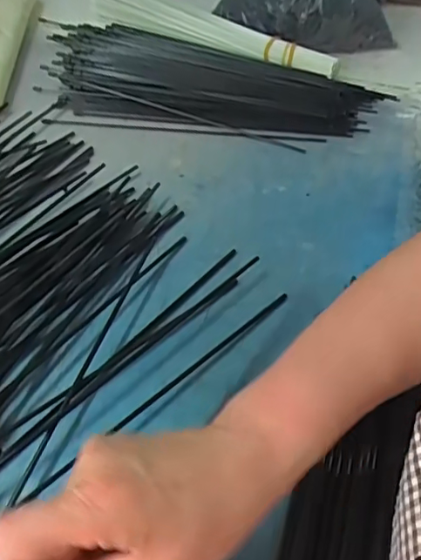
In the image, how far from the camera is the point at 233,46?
0.83m

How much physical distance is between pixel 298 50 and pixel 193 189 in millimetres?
337

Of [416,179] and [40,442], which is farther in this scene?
[416,179]

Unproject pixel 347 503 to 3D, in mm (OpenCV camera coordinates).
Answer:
(85, 139, 339)

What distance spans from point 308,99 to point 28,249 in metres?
0.40

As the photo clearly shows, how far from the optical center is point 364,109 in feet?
2.29

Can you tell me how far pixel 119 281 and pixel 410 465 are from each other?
28.9 cm

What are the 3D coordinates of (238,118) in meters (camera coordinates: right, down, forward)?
(0.033, -0.192, 0.668)

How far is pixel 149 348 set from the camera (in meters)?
0.42

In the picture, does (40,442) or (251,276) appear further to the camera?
(251,276)

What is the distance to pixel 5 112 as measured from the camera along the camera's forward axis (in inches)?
25.84

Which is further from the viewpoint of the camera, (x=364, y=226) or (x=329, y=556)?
(x=364, y=226)

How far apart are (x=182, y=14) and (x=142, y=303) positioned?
54.8 centimetres

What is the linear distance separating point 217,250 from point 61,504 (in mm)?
320

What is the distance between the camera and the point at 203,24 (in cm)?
81.9

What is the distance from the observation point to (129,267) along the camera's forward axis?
0.49m

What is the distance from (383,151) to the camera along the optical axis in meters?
0.65

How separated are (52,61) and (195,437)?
615 mm

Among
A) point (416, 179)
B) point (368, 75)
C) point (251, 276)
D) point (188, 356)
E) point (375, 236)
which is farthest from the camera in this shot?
point (368, 75)

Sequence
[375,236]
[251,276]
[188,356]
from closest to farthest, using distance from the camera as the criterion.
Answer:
[188,356] < [251,276] < [375,236]

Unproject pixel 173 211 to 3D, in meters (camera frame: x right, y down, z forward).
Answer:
(-0.037, -0.067, 0.549)

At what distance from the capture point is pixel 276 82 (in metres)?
0.74

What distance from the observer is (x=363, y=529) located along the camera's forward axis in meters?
0.34
